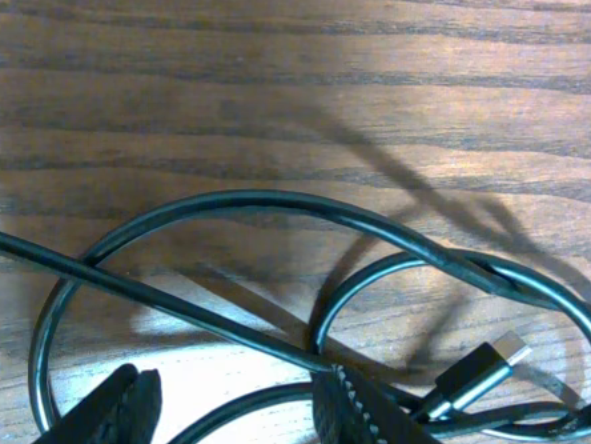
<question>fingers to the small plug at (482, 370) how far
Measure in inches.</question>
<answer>Approx. 2.7 in</answer>
